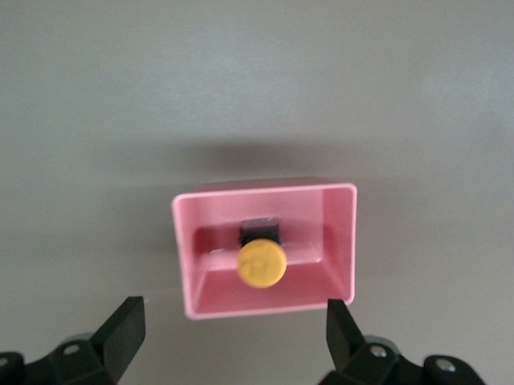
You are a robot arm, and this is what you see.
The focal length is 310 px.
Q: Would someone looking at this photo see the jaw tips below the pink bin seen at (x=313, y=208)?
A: yes
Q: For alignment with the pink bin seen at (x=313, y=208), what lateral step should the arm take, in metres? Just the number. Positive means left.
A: -0.07
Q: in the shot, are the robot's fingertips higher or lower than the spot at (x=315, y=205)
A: lower
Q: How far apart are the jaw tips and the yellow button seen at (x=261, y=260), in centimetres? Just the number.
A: 8
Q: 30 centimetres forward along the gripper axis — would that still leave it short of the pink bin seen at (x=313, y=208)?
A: no
